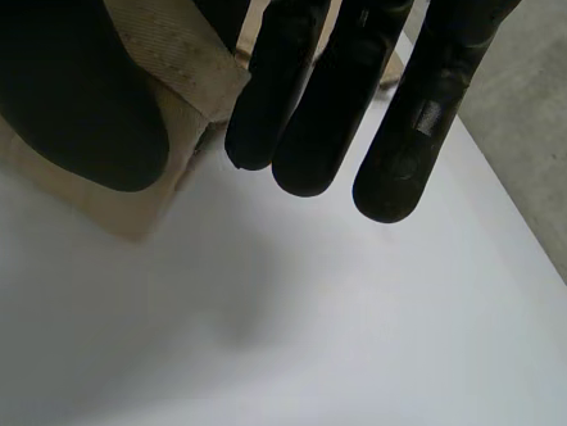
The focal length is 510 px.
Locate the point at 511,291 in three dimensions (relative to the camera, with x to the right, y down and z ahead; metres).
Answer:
(0.156, 0.054, 0.365)

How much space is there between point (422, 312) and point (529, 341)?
0.13 metres

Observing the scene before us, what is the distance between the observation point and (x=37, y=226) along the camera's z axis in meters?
0.12

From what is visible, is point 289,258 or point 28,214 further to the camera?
point 289,258

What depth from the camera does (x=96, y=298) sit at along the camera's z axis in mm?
122

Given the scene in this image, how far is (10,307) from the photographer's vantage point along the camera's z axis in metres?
0.10

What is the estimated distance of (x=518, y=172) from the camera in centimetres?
55.9

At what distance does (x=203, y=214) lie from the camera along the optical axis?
168mm

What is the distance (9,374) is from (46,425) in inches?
0.51

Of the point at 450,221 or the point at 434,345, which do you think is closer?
the point at 434,345

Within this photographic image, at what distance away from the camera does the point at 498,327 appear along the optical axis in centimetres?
30.3

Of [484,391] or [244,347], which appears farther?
[484,391]

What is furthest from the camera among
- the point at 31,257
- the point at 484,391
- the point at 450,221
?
the point at 450,221

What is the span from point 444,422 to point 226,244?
11.4cm

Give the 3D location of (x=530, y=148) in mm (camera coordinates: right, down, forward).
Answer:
(257, -68, 554)

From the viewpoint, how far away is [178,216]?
0.16 meters

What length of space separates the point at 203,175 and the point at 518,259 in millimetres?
339

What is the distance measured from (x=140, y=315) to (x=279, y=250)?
6.8 centimetres

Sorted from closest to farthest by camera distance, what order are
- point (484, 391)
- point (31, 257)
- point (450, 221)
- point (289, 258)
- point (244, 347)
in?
point (31, 257) < point (244, 347) < point (289, 258) < point (484, 391) < point (450, 221)

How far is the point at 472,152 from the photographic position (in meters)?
0.55

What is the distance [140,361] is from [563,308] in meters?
0.44

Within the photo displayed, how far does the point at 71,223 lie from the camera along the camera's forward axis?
12.7 centimetres

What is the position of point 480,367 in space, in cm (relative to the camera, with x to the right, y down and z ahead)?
(9.5, 7.5, 25.5)
